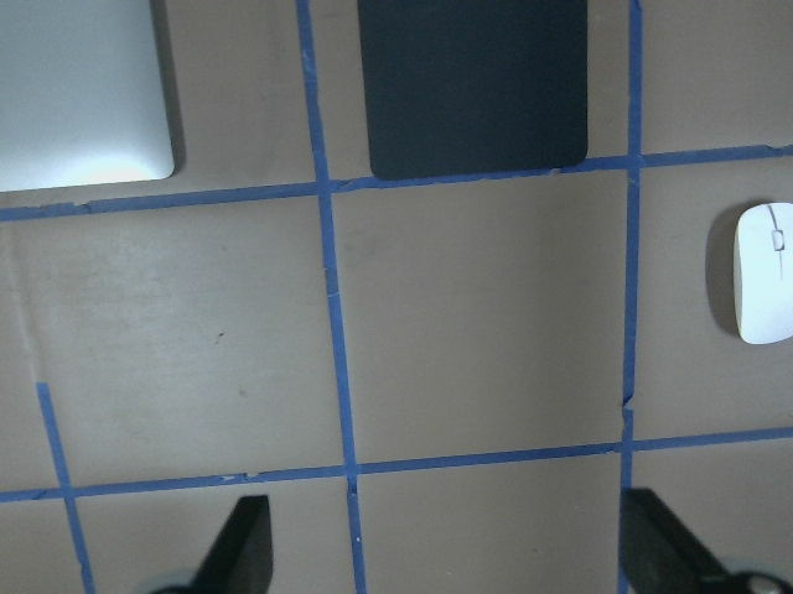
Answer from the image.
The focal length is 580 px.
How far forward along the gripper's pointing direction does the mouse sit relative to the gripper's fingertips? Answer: ~286 mm.
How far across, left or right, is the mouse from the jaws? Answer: Right 263 mm.
